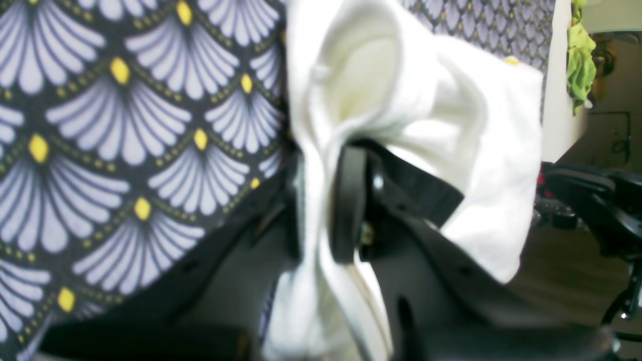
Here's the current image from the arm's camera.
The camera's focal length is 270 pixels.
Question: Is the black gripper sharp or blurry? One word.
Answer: Blurry

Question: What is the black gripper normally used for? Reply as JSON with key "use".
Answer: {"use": "grasping and holding objects"}

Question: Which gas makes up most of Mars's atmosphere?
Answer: Carbon dioxide

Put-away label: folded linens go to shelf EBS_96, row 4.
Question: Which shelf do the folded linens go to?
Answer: Shelf EBS_96

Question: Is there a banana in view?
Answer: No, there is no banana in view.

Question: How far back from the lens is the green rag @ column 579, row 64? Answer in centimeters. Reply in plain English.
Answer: The z-distance from the camera to the green rag @ column 579, row 64 is 80.1 cm.

